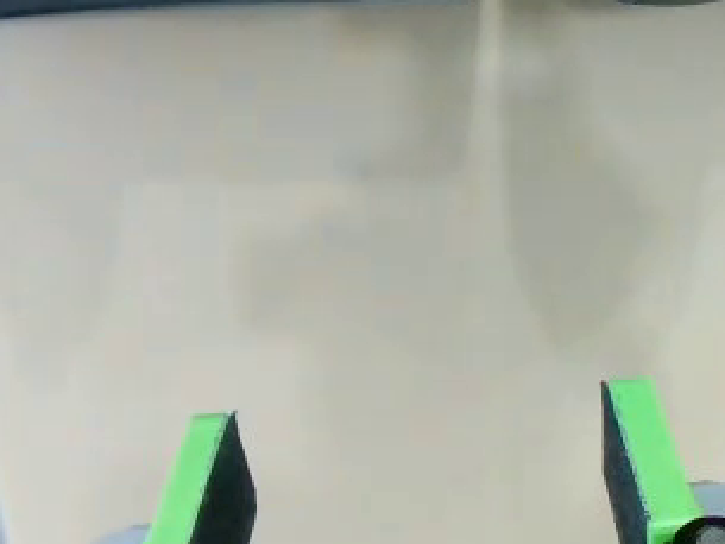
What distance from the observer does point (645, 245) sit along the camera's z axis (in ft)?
1.091

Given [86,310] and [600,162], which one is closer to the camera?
[600,162]

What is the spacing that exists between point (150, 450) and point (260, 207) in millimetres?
125

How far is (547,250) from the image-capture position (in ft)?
1.112

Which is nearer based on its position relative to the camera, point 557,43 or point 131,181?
point 557,43

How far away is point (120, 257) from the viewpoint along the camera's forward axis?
1.202ft

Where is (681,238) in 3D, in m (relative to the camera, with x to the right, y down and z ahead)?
(0.128, -0.012, 0.330)

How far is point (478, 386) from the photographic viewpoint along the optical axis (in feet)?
1.160

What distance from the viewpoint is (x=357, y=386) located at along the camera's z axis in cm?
36.1

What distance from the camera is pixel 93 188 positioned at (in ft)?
1.189

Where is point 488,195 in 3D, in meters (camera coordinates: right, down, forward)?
(0.050, -0.030, 0.338)

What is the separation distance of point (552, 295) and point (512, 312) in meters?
0.018

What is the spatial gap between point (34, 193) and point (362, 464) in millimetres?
188

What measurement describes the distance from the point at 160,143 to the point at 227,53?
0.156 feet

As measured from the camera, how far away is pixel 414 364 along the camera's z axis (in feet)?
1.168

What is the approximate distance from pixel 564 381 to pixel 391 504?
9.3 centimetres

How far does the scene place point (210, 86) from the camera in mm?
346

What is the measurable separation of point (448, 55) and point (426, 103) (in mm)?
21

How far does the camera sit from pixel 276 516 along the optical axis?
37.9cm

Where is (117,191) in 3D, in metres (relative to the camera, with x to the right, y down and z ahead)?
(-0.106, -0.034, 0.361)
